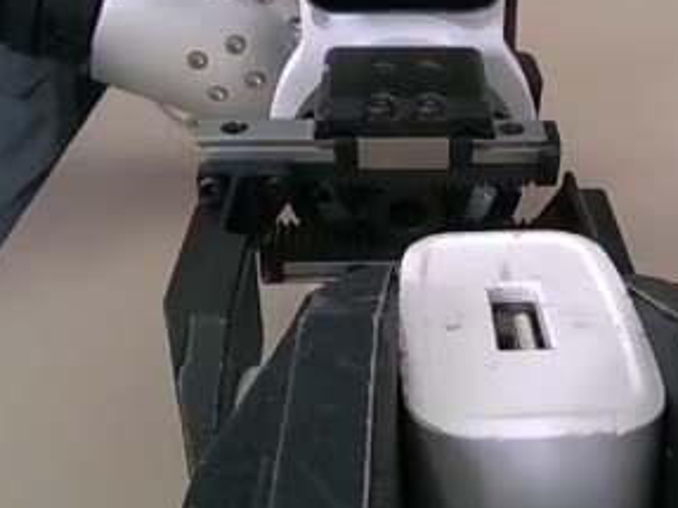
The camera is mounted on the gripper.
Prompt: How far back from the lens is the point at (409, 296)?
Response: 0.09 m

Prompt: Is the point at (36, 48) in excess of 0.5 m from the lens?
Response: No

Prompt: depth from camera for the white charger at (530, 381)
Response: 0.08 m

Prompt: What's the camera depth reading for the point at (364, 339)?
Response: 0.08 m

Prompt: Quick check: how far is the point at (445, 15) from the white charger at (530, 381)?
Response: 0.14 m

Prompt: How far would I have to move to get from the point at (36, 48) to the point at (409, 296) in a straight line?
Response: 0.22 m

